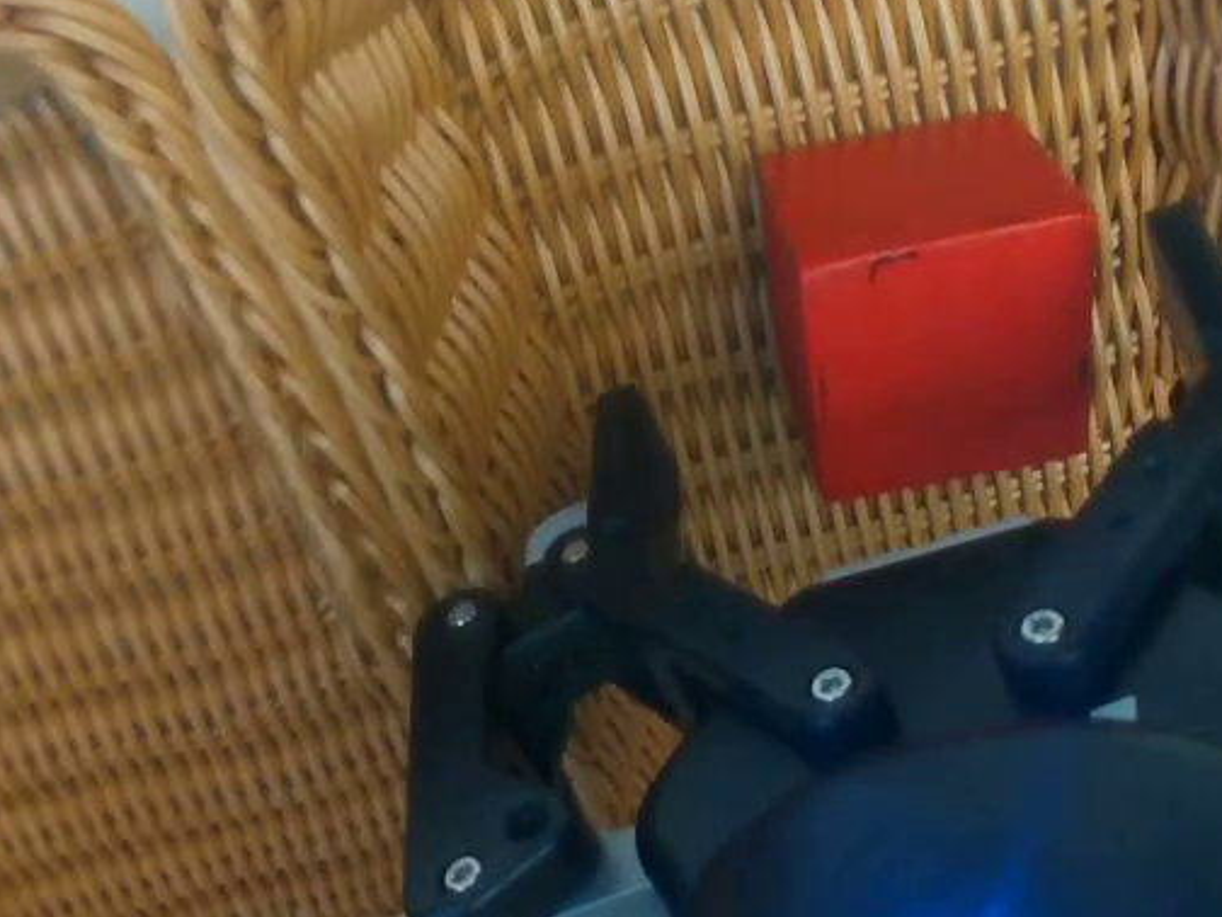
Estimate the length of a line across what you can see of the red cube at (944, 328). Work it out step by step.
True size ≈ 6.7 cm
Edge pixels: (908, 128), (971, 472)
Size in the image = √((971 - 908)² + (472 - 128)²) = 350 px
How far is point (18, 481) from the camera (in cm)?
31.2
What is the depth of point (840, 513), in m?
0.332
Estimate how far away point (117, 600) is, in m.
0.332
